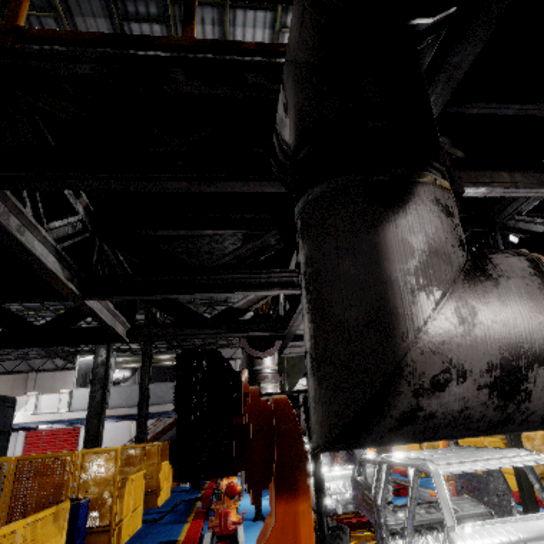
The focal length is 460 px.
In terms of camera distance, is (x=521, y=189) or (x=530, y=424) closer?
(x=530, y=424)

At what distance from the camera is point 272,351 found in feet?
21.4

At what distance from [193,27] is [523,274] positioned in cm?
248

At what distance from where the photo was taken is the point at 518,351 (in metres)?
1.06

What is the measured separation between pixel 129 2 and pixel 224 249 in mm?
5331

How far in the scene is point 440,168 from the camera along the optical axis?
126 centimetres

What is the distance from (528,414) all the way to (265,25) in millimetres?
8634

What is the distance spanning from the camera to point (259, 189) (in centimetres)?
233

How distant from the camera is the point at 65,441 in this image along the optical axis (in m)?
39.1

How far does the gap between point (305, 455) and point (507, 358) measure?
0.97 m

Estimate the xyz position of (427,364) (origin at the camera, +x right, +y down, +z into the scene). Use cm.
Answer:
(35, 20, 104)

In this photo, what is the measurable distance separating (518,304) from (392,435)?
43 centimetres

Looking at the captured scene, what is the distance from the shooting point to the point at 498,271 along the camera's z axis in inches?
45.4

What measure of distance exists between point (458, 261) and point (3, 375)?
4506 cm

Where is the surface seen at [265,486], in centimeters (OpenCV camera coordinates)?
(-1, 76, 184)

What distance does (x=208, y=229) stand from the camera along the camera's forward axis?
430 centimetres

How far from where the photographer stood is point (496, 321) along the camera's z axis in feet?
3.50

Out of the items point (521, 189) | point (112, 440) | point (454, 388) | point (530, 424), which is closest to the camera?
point (454, 388)

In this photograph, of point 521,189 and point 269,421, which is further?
point 521,189

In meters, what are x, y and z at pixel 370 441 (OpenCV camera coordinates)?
(0.23, 0.38, 1.12)

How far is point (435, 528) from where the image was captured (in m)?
6.62

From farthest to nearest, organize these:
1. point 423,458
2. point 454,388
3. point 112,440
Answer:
point 112,440
point 423,458
point 454,388

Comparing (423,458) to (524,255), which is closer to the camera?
(524,255)
